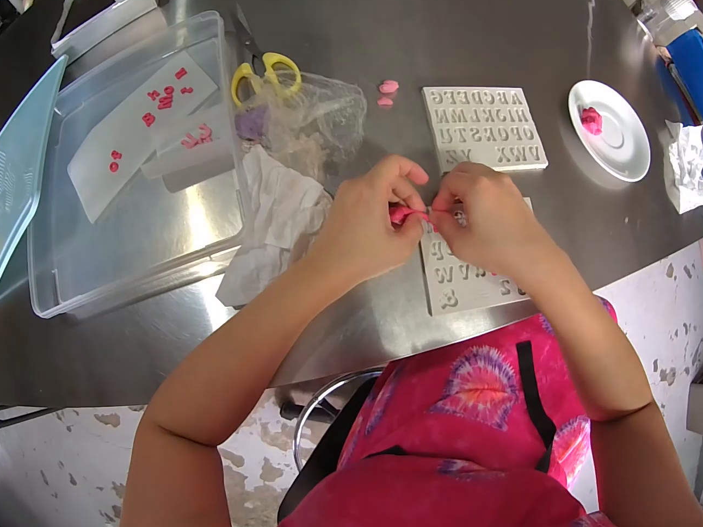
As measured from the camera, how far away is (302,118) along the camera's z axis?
29.8cm

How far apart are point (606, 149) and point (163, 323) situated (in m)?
0.550

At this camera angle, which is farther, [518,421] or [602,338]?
[518,421]

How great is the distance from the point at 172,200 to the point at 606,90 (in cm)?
56.4

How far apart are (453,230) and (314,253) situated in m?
0.114

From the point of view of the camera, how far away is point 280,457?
1025 mm

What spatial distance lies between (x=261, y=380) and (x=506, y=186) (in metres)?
0.249

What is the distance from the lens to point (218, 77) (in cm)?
32.2

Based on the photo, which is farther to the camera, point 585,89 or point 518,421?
point 518,421

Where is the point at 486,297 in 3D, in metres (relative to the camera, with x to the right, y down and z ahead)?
(0.126, 0.033, 0.293)

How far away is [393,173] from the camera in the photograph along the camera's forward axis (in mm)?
253

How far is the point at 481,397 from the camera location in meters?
0.380

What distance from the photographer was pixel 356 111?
316 millimetres

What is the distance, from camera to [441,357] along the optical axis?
42.3cm

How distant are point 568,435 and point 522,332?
180 mm

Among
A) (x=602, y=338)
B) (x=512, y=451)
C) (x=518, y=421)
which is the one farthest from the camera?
(x=518, y=421)

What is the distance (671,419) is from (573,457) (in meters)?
1.695

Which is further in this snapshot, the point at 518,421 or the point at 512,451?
the point at 518,421

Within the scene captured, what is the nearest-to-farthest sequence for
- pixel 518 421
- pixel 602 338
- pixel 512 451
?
pixel 602 338 < pixel 512 451 < pixel 518 421

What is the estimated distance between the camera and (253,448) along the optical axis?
103.5 cm

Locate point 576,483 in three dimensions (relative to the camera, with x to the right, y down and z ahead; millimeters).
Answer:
(318, 333, 328)

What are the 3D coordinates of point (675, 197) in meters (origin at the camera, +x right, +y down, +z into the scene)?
(0.485, -0.098, 0.317)

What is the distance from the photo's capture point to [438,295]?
0.295m
